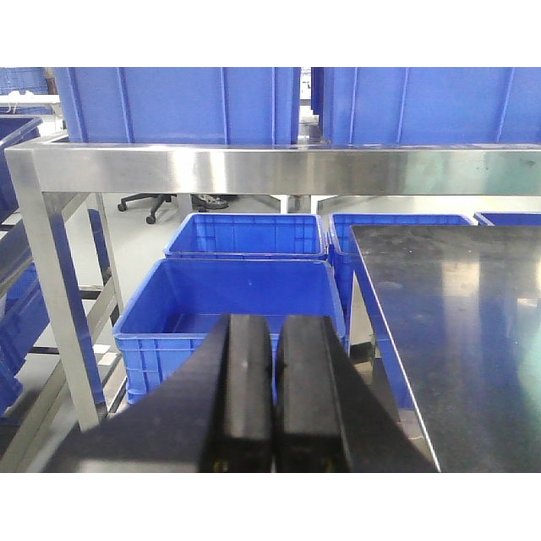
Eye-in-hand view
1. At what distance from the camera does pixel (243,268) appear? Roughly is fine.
1005 millimeters
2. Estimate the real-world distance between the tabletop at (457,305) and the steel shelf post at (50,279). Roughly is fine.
531 millimeters
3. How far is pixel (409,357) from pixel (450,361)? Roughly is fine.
31 millimeters
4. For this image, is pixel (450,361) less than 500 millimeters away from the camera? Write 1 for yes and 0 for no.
1
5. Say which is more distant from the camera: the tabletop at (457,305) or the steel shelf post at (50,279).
The steel shelf post
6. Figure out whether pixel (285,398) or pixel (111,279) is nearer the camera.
Pixel (285,398)
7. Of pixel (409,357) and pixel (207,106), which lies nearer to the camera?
Pixel (409,357)
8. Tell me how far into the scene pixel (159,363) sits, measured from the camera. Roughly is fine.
761 millimeters
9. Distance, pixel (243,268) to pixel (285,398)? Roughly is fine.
923 millimeters
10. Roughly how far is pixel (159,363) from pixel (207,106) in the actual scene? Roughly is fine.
461 millimeters
